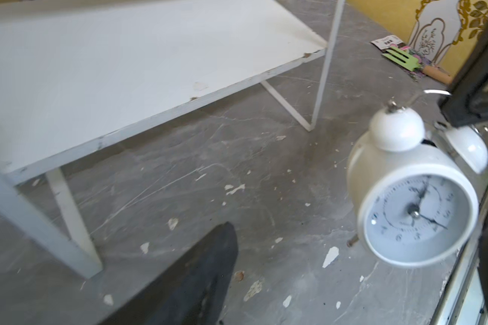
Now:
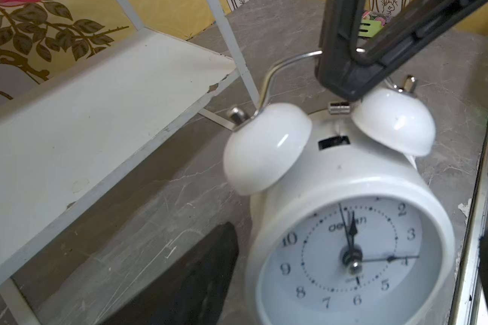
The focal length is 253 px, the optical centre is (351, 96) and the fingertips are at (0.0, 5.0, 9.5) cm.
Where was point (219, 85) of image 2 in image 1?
[311, 55]
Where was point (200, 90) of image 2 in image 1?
[297, 53]
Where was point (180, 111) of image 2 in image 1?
[280, 63]
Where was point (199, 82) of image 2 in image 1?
[294, 46]
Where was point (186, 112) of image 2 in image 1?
[284, 66]
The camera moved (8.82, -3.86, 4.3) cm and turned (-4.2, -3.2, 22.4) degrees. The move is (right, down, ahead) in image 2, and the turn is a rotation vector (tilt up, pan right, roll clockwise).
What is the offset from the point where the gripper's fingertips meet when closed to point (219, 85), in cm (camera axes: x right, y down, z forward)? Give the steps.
Match in image 1: (311, 55)
Lens distortion: small
Without the rotation = (311, 55) rotated by (4.2, 3.2, -22.4) degrees = (308, 52)
Disparity in x = 308 - 219 = 89 px
Pixels from centre = 308 - 351 = -43 px
Depth = (focal length · move right - pixels from centre · move ahead) / disparity = (253 · 8.82 - (-43) · 4.3) / 89 = (2231.46 - (-184.9)) / 89 = 2416.36 / 89 = 27.2 cm
Right of the camera = (x - centre x) · depth / focal length = (219 - 351) · 27.2 / 253 = -14.2 cm
Down from the camera = (y - centre y) · depth / focal length = (85 - 96) · 27.2 / 253 = -1.2 cm
Offset = (right, down, depth) - fingertips = (-14.2, -1.2, 27.2) - (0.0, 5.0, 9.5) = (-14.2, -6.2, 17.7) cm
Between the fingers? no
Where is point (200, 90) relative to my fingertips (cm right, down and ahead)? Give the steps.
Match in image 1: (297, 53)
Lens distortion: small
Without the rotation = (297, 53) rotated by (4.2, 3.2, -22.4) degrees = (295, 56)
Disparity in x = 295 - 200 = 95 px
Pixels from centre = 295 - 351 = -56 px
Depth = (focal length · move right - pixels from centre · move ahead) / disparity = (253 · 8.82 - (-56) · 4.3) / 95 = (2231.46 - (-240.8)) / 95 = 2472.26 / 95 = 26.0 cm
Right of the camera = (x - centre x) · depth / focal length = (200 - 351) · 26.0 / 253 = -15.5 cm
Down from the camera = (y - centre y) · depth / focal length = (90 - 96) · 26.0 / 253 = -0.6 cm
Offset = (right, down, depth) - fingertips = (-15.5, -0.6, 26.0) - (0.0, 5.0, 9.5) = (-15.5, -5.6, 16.5) cm
Between the fingers? no
